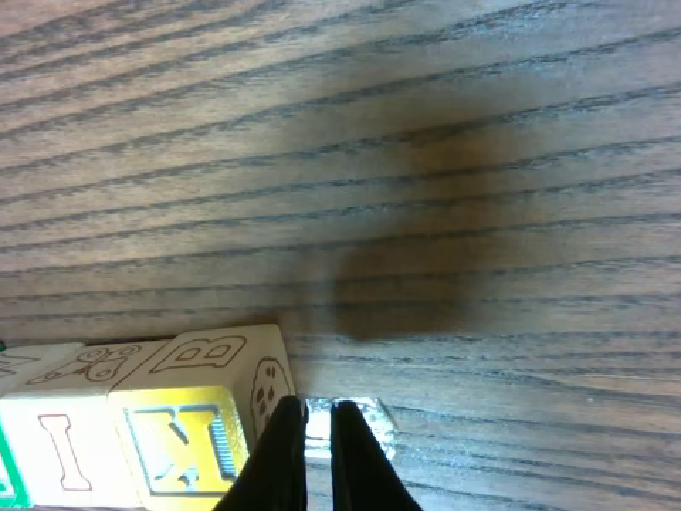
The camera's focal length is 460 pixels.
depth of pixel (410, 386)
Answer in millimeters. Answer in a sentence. The photo places pixel (410, 386) at a depth of 115mm.
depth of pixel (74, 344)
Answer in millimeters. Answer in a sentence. The photo places pixel (74, 344) at a depth of 130mm.
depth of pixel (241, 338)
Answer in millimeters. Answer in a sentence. The photo places pixel (241, 338) at a depth of 111mm.
